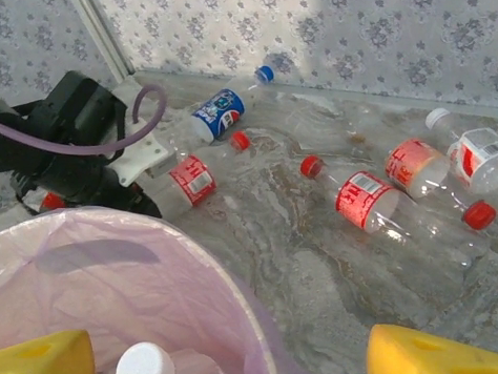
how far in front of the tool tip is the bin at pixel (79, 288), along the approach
6.5 in.
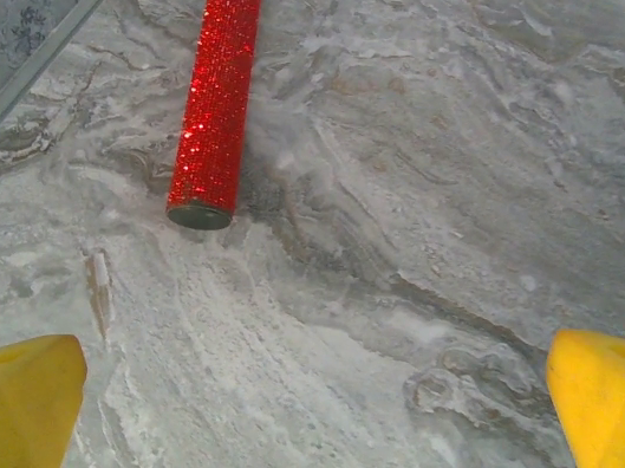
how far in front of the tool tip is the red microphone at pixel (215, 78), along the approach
8.8 in.
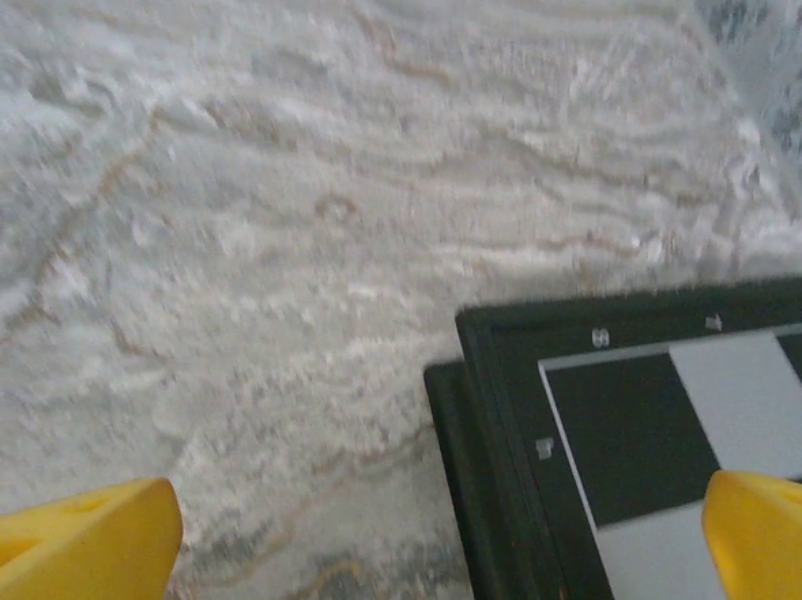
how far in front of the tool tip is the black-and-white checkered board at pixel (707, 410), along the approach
1.8 in.
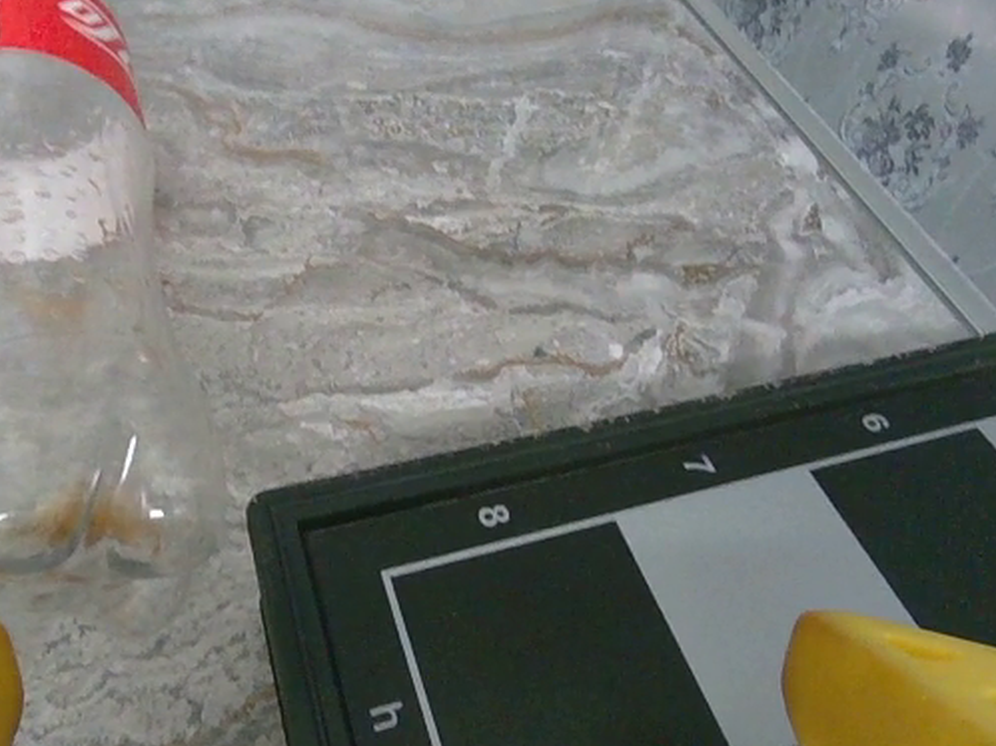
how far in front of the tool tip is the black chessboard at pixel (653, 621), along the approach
0.9 in.
